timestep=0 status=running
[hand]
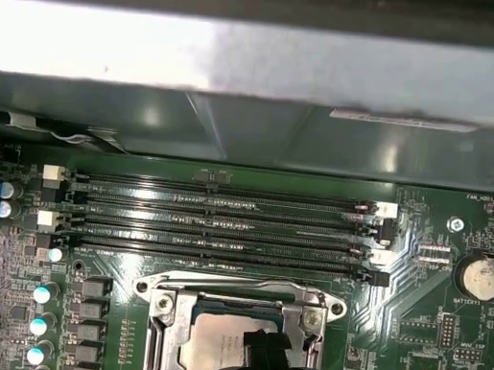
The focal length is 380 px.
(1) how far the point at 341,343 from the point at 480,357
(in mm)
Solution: approximately 69 millimetres
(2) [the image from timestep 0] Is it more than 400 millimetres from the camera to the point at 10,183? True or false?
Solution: false
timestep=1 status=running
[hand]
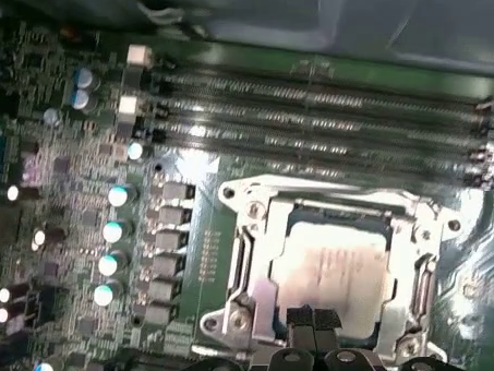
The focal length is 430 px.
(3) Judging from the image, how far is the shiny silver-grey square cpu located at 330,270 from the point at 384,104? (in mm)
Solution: approximately 72 millimetres
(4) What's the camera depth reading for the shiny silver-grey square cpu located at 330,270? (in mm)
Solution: approximately 174 millimetres
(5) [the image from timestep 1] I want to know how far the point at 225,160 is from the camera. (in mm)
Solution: approximately 187 millimetres
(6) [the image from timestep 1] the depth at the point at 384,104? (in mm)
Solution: approximately 175 millimetres
